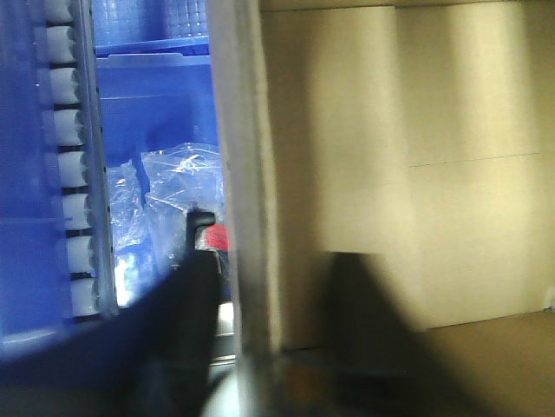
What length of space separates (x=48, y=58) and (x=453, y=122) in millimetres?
331

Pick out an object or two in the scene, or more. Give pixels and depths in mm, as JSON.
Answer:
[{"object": "rail", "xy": [248, 173], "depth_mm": 86}]

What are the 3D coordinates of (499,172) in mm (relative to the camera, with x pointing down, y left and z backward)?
(-13, -179, -333)

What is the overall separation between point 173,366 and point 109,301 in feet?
1.008

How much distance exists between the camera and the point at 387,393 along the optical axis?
66 mm

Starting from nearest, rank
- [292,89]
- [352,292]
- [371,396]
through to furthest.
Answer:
1. [371,396]
2. [352,292]
3. [292,89]

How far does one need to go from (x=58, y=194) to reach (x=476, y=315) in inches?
13.34

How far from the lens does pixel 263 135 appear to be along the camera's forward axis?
3.26 inches

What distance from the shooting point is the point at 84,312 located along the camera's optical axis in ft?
1.149

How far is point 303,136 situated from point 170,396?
0.841 ft

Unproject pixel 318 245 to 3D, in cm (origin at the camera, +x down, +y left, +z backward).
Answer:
(3.9, -3.6, -30.0)

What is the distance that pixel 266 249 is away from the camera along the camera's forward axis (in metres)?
0.089

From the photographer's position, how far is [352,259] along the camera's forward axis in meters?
0.108

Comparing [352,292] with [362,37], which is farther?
[362,37]

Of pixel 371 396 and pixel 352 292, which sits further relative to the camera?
pixel 352 292

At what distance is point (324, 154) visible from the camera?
12.31 inches

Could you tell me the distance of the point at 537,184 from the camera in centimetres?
33.3

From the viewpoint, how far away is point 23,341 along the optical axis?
247 millimetres
